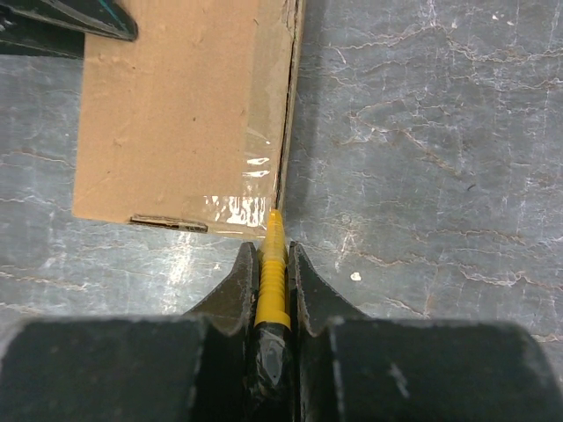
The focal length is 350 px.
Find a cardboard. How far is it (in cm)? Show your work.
Position in the image: (185, 132)
Opposite edges: (82, 98), (290, 120)
Size in the image = √((290 - 82)² + (120 - 98)²) = 209 px
True size ≈ 12.9 cm
Depth = focal length × true size / size in the image = 350 × 12.9 / 209 = 21.6 cm
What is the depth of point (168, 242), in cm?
24.7
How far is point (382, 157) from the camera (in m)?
0.233
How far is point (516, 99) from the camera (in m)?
0.224
